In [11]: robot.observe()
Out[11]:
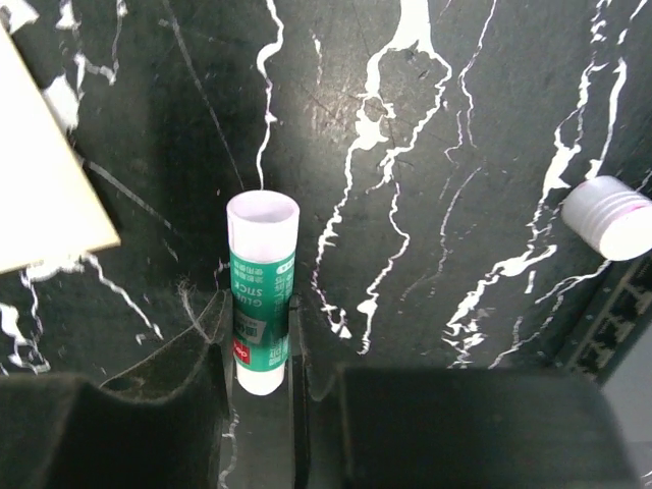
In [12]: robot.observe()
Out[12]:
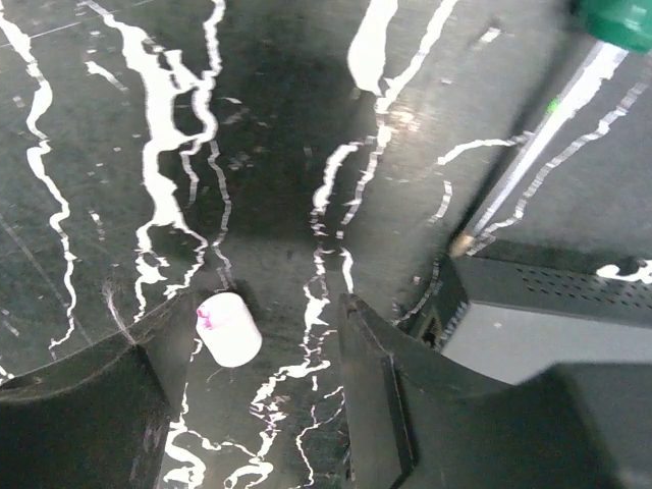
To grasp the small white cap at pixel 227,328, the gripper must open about 2.1 centimetres.
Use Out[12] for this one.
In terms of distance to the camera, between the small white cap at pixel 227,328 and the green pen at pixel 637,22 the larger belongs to the small white cap.
